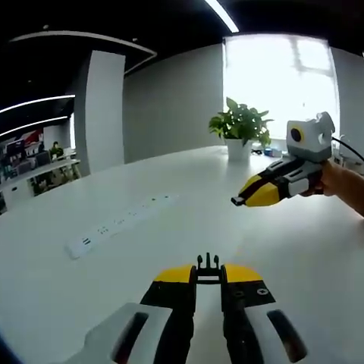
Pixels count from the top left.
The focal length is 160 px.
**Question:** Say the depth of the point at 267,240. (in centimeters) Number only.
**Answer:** 22.1

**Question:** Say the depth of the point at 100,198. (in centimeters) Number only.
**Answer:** 43.9

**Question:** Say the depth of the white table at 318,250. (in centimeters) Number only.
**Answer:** 16.8

